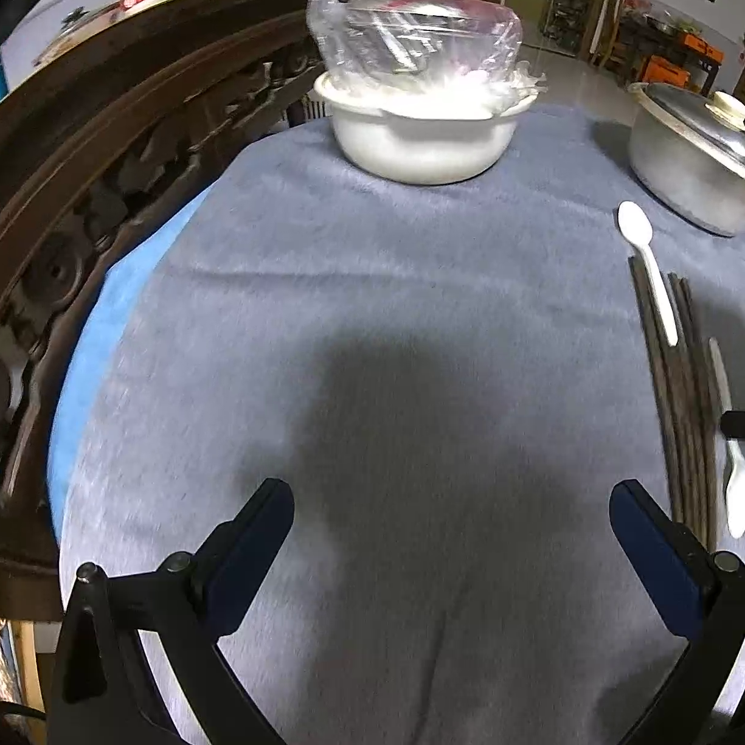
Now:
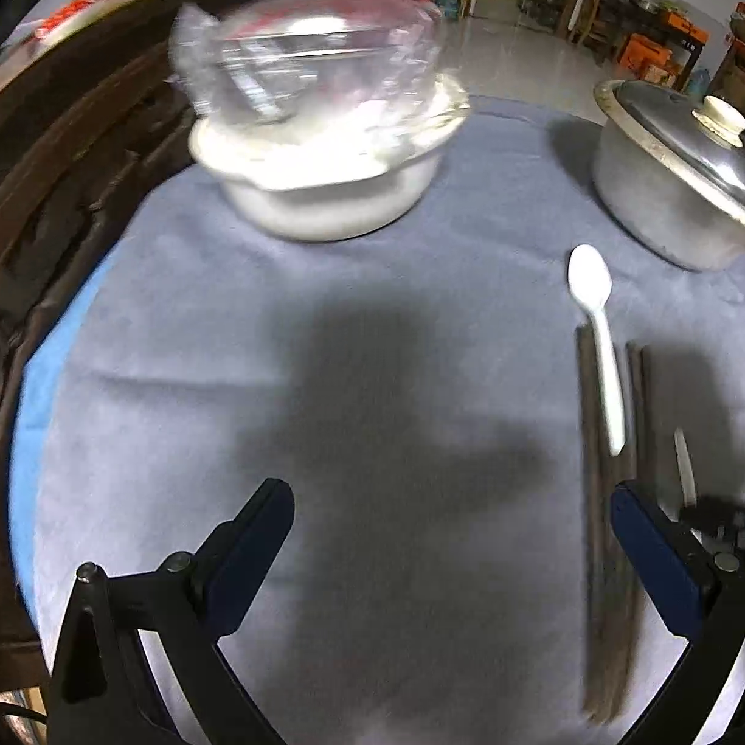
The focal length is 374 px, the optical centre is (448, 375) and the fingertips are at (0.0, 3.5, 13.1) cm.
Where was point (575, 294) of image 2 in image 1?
[625, 235]
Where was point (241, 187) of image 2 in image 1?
[366, 125]
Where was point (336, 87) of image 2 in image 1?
[454, 57]
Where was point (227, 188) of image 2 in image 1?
[345, 131]
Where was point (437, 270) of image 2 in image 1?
[516, 209]
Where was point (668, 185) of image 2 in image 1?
[690, 157]
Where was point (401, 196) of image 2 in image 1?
[486, 152]
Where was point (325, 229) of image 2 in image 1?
[428, 169]
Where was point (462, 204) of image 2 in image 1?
[529, 170]
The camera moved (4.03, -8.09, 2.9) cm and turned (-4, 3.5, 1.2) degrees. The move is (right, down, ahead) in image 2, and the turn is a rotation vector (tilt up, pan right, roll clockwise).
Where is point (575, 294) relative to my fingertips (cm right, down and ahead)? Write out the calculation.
Match in image 1: (625, 235)
Lens distortion: too large to triangulate
Depth by eye ≈ 23.4 cm
Right of the camera ≈ 8.4 cm
Down from the camera ≈ -5.4 cm
Offset = (right, down, depth) - fingertips = (8.4, -5.4, 23.4) - (0.0, 3.5, 13.1) = (8.4, -8.9, 10.3) cm
Would the fingertips close on that exact spot? no
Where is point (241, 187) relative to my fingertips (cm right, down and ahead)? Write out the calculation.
Match in image 1: (366, 125)
Lens distortion: too large to triangulate
Depth by eye ≈ 17.7 cm
Right of the camera ≈ -12.4 cm
Down from the camera ≈ -11.2 cm
Offset = (right, down, depth) - fingertips = (-12.4, -11.2, 17.7) - (0.0, 3.5, 13.1) = (-12.4, -14.7, 4.6) cm
Would the fingertips close on that exact spot? no
